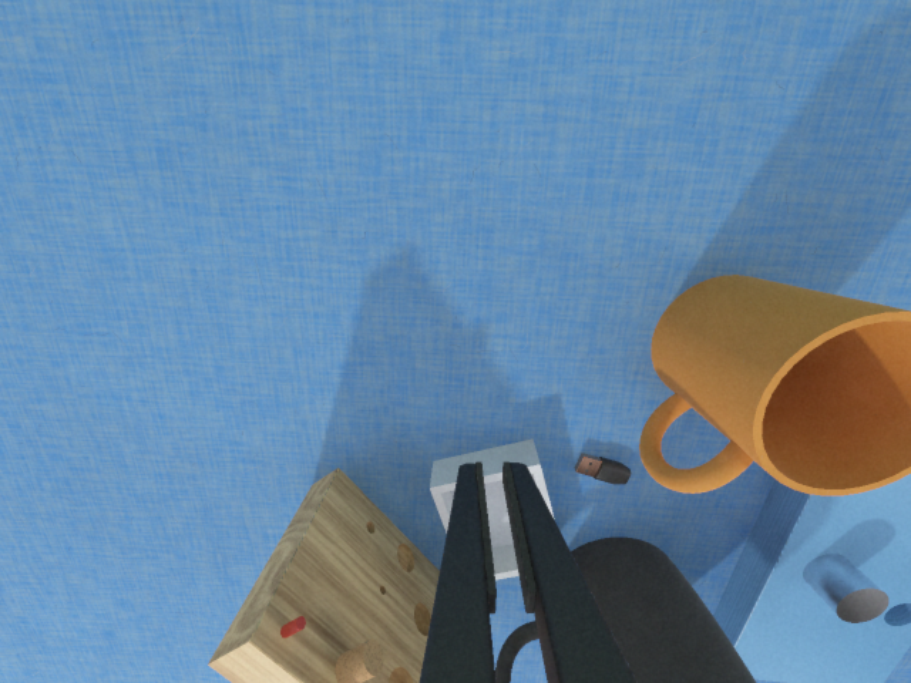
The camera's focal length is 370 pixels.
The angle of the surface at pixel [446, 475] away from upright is 0°.
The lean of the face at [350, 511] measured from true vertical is 0°.
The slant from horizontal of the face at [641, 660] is 89°.
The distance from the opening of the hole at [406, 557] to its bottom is 0.6 cm.
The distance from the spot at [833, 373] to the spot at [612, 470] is 11.4 cm.
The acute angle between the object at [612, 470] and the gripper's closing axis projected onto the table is 18°.
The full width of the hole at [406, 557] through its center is 1.8 cm.
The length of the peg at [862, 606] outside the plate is 2.2 cm.
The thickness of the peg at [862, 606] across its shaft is 2.7 cm.
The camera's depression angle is 71°.
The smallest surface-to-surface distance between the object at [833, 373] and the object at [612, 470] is 3.2 cm.
